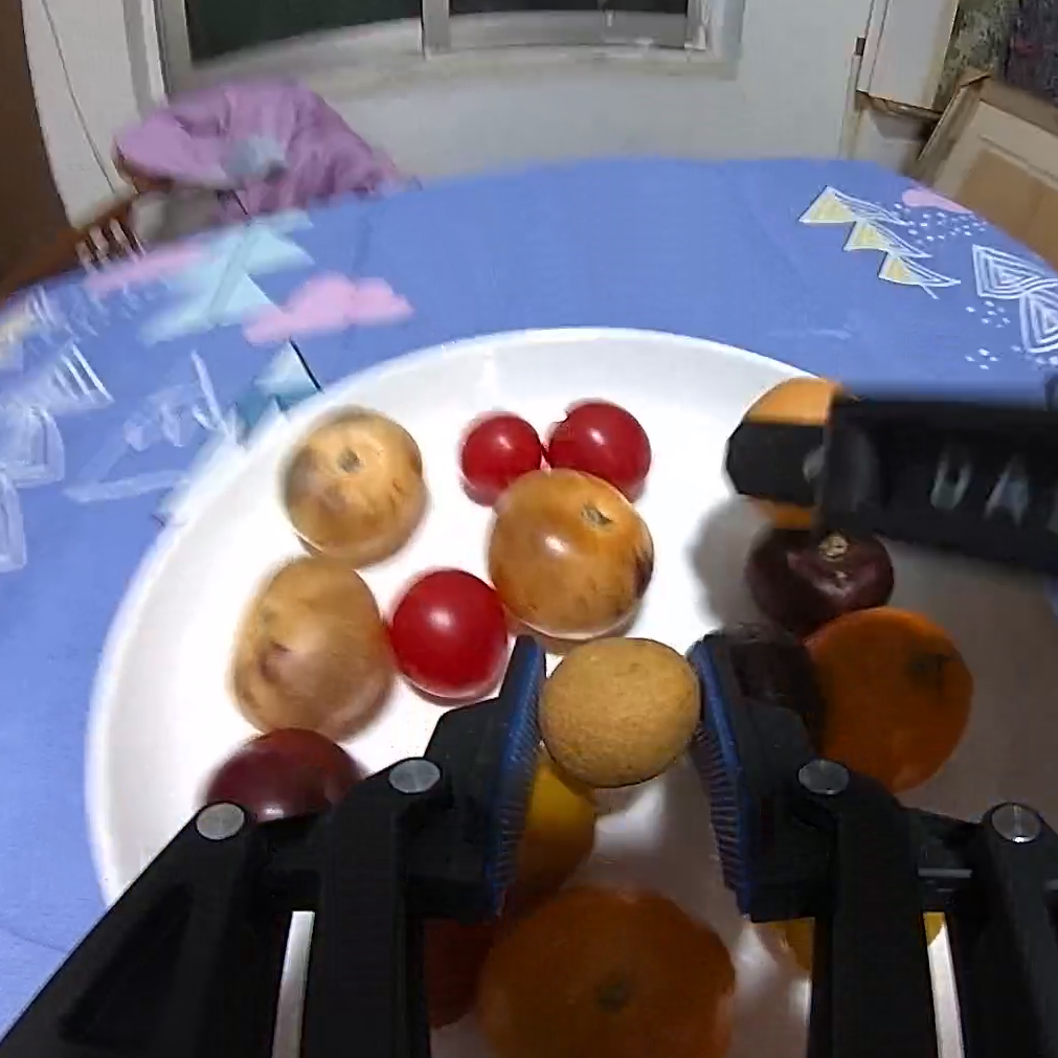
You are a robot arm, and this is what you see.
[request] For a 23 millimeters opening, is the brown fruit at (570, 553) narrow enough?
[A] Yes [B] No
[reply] [B] No
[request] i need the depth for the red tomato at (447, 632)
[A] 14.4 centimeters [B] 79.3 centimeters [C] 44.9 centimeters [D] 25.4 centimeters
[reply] [A] 14.4 centimeters
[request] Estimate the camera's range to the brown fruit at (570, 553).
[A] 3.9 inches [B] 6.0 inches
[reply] [B] 6.0 inches
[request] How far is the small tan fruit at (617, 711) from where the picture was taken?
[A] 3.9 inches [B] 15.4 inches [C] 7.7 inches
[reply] [A] 3.9 inches
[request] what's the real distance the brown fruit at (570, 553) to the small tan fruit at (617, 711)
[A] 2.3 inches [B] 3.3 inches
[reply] [A] 2.3 inches
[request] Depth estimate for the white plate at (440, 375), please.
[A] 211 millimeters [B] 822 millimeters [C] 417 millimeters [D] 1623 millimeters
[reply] [A] 211 millimeters
